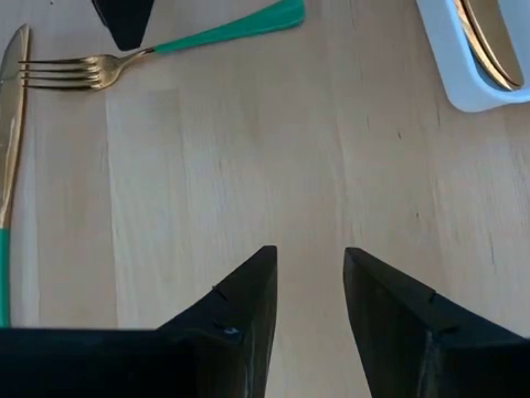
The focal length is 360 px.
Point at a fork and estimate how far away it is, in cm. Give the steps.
Position in the image: (88, 73)
Opposite edges: (23, 84), (304, 18)
Size in pixels = √((304 - 23)² + (84 - 18)²) = 289 px
Real size ≈ 18.0 cm
Depth = focal length × real size / size in pixels = 360 × 18.0 / 289 = 22.4 cm
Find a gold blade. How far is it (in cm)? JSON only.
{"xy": [7, 122], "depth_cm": 22.0}
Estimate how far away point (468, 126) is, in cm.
20.3
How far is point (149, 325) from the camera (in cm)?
20.1
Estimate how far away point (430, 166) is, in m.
0.20
